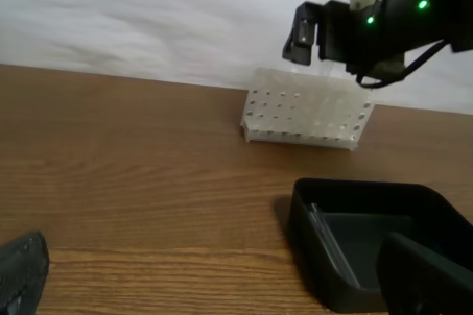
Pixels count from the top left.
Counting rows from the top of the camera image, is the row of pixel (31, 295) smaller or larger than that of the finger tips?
The row number is larger for pixel (31, 295).
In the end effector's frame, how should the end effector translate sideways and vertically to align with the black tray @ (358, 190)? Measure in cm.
Aligning the claw with the black tray @ (358, 190) in the gripper's frame takes 15.8 cm right and 15.5 cm down.
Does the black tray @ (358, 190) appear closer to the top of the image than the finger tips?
Yes.
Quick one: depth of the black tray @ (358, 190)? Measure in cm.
The camera is 37.7 cm from the black tray @ (358, 190).
